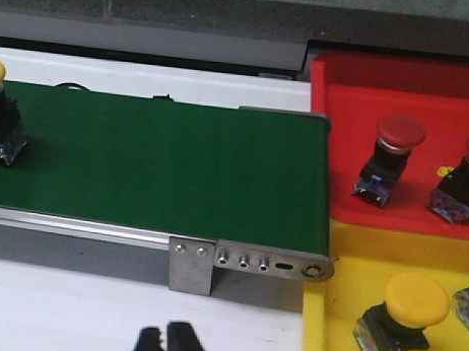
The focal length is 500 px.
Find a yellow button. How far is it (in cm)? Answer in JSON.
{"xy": [415, 299], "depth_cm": 30.4}
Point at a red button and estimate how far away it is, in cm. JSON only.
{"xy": [402, 132], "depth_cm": 40.0}
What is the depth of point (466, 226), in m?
0.398
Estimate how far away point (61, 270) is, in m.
0.416
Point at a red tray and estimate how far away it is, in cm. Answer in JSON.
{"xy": [357, 87], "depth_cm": 56.4}
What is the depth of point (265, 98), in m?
0.558
